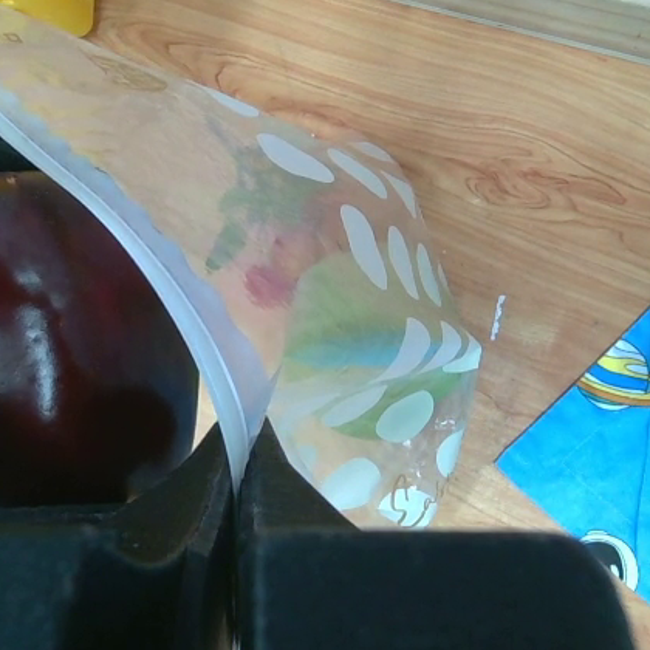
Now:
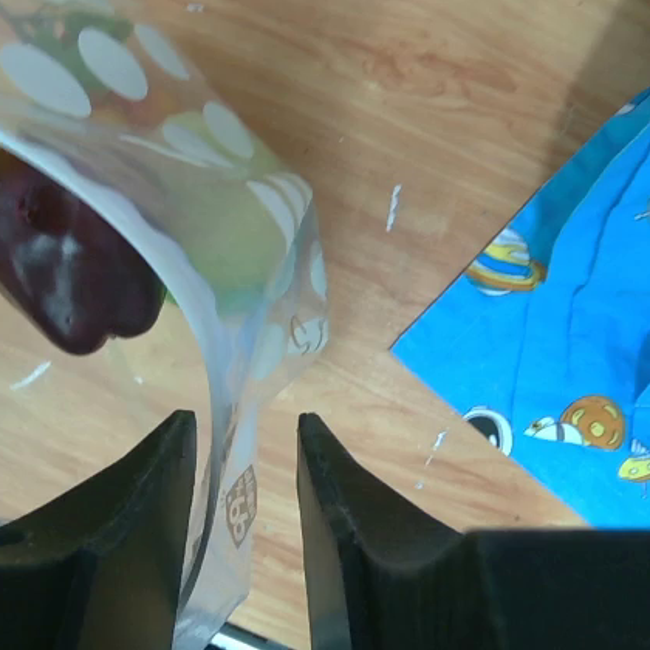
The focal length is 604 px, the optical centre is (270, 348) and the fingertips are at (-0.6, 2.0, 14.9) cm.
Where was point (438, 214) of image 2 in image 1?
[546, 324]
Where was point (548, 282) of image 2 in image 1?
out of view
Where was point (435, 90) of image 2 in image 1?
[540, 204]
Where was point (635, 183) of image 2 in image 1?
out of view
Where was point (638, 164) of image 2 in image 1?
out of view
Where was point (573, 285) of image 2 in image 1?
out of view
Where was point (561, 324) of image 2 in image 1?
out of view
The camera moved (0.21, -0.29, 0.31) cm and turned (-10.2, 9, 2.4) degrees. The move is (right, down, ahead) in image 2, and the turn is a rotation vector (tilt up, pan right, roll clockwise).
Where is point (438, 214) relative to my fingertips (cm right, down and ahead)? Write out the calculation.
Same point in image 1: (546, 324)
Lens distortion: small
Corrected for the turn = (546, 324) rotated by (10.2, -9, -2.4) degrees = (440, 209)
Shift in y = 209 - 214 = -5 px, too small to triangulate
Depth: about 34.1 cm
Right of the camera = (x - centre x) * depth / focal length = (438 - 270) * 34.1 / 604 = 9.5 cm
Down from the camera = (y - centre y) * depth / focal length = (214 - 348) * 34.1 / 604 = -7.6 cm
From the fingertips = (right, down, depth) - fingertips = (9.5, -7.6, 34.1) - (-0.6, 2.0, 14.9) = (10.1, -9.6, 19.2) cm
Between the fingers? no
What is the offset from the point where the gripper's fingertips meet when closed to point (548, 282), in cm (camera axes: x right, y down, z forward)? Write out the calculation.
Same point in image 1: out of view, so can't triangulate
Depth: about 31.8 cm
Right of the camera = (x - centre x) * depth / focal length = (548 - 270) * 31.8 / 604 = 14.6 cm
Down from the camera = (y - centre y) * depth / focal length = (282 - 348) * 31.8 / 604 = -3.5 cm
From the fingertips = (right, down, depth) - fingertips = (14.6, -3.5, 31.8) - (-0.6, 2.0, 14.9) = (15.2, -5.5, 16.9) cm
Between the fingers? no
